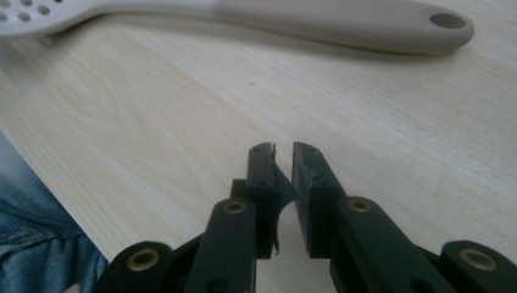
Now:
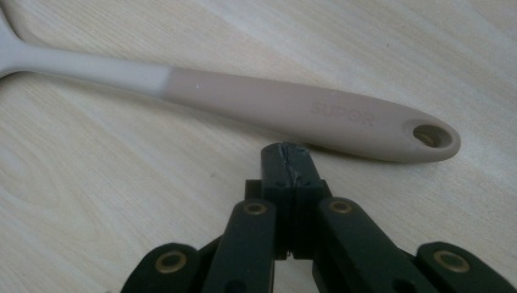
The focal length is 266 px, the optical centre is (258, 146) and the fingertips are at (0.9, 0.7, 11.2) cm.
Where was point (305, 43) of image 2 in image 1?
out of view
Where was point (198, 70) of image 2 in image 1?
out of view
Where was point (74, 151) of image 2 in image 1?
[134, 75]
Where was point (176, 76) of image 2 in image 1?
out of view
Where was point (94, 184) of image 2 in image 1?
[148, 99]
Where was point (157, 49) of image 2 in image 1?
out of view
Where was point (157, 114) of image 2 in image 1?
[206, 40]
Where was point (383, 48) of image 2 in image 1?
out of view
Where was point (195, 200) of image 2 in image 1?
[235, 105]
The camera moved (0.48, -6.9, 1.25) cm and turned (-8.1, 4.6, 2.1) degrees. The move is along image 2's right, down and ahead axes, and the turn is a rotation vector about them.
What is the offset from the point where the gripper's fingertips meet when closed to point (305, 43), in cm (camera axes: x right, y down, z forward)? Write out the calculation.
Match in image 1: out of view, so can't triangulate
Depth by eye ≈ 12.4 cm
Right of the camera = (x - centre x) · depth / focal length = (305 - 258) · 12.4 / 266 = 2.2 cm
Down from the camera = (y - centre y) · depth / focal length = (43 - 146) · 12.4 / 266 = -4.8 cm
Offset = (right, down, depth) - fingertips = (2.2, -4.8, 12.4) - (0.9, 0.7, 11.2) = (1.3, -5.5, 1.2) cm
Between the fingers? no
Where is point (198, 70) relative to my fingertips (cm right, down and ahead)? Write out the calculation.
Match in image 1: out of view, so can't triangulate
Depth by eye ≈ 12.4 cm
Right of the camera = (x - centre x) · depth / focal length = (198 - 258) · 12.4 / 266 = -2.8 cm
Down from the camera = (y - centre y) · depth / focal length = (70 - 146) · 12.4 / 266 = -3.5 cm
Offset = (right, down, depth) - fingertips = (-2.8, -3.5, 12.4) - (0.9, 0.7, 11.2) = (-3.7, -4.2, 1.2) cm
Between the fingers? no
